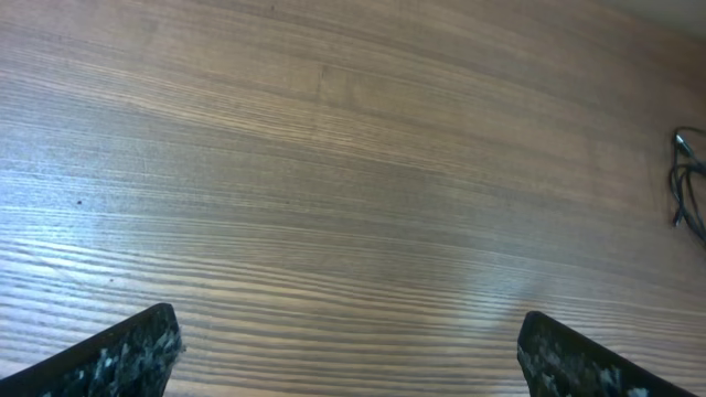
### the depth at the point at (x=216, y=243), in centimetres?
Around 29.3 centimeters.

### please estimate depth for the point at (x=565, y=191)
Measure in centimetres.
Around 43.5 centimeters.

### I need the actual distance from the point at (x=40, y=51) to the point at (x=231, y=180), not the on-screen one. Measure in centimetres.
Around 19.0 centimeters.

